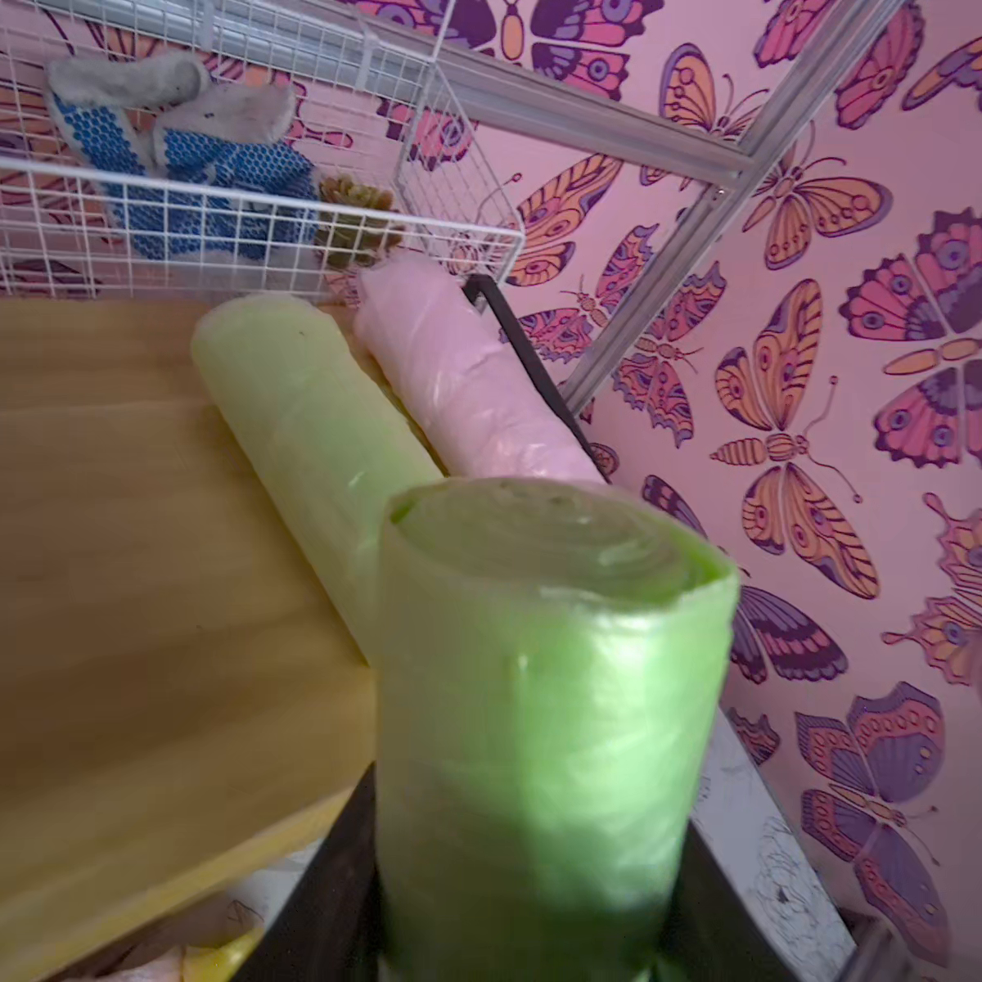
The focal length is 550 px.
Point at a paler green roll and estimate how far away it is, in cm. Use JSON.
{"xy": [300, 407], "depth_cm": 18.1}
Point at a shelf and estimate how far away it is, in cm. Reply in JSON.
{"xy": [10, 509], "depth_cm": 16.5}
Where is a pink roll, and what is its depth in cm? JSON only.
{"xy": [460, 374], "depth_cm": 22.9}
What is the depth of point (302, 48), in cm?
31.1
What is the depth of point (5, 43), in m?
0.283
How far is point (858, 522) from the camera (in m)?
0.599
